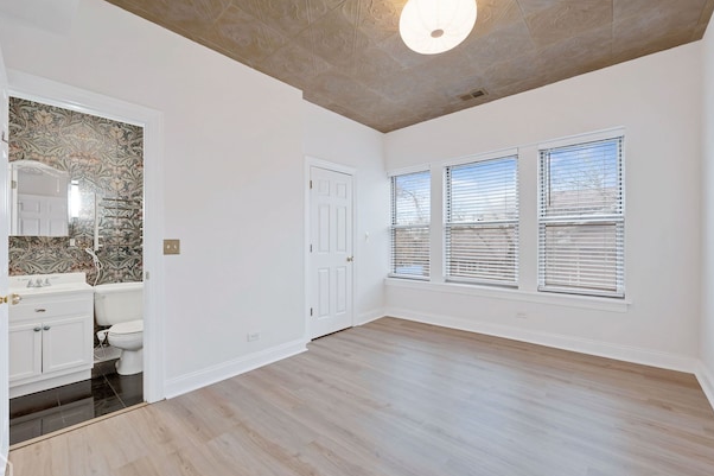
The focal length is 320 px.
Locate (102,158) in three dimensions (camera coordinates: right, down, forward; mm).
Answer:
(-2827, -886, 3531)

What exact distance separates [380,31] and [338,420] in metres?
2.97

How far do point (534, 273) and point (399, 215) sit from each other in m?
2.14

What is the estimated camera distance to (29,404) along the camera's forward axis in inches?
96.6

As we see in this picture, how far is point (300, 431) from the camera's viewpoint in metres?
2.09

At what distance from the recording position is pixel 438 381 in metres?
2.80

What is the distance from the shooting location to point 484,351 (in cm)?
347

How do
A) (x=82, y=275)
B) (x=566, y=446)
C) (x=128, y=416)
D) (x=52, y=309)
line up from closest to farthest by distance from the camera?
(x=566, y=446)
(x=128, y=416)
(x=52, y=309)
(x=82, y=275)

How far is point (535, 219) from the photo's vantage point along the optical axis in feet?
12.3

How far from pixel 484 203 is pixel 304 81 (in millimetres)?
2698

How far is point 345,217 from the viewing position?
449 cm

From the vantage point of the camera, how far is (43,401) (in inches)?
98.3

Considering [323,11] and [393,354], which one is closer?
[323,11]

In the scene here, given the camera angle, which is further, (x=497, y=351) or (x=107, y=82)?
(x=497, y=351)

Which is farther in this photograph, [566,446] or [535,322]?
[535,322]

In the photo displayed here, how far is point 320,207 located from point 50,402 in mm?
3025

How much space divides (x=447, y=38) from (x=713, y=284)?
2765mm

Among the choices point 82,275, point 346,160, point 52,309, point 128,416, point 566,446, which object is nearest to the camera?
point 566,446

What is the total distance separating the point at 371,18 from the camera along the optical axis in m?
2.42

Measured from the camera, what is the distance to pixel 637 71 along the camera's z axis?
3082mm

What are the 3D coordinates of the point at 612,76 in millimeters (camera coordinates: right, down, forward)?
(2583, -1630, 3209)

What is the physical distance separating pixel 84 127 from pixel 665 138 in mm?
5818

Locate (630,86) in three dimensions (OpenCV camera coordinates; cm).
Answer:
(269, -149, 313)
